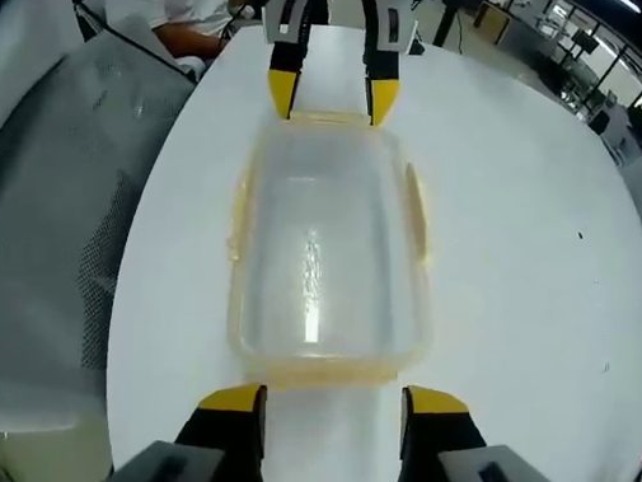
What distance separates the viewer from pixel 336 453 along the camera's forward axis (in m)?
0.156

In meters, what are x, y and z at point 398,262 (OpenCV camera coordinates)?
(0.067, 0.018, 0.226)

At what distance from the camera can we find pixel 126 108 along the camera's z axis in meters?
0.232

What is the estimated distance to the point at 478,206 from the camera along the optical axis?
262 mm

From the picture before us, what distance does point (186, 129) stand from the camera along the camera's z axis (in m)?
0.282

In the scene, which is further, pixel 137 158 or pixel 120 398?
pixel 137 158

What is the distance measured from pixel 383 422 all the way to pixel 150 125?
41.0 centimetres

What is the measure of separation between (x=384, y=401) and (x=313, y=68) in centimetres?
43.6

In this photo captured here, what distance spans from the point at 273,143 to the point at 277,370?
22.4cm

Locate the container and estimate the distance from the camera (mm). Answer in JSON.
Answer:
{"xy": [321, 251], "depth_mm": 225}

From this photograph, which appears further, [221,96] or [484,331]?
[221,96]

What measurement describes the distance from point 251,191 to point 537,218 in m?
0.351

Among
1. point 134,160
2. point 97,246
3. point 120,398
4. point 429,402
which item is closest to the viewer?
point 429,402

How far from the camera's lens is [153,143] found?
0.920ft

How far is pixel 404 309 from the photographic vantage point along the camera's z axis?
208 millimetres

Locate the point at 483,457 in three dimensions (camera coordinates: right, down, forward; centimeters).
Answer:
(4.2, 5.5, 4.2)

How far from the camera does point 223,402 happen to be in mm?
80

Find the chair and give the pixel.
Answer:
(34, 251)

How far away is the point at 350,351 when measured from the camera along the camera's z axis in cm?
19.1
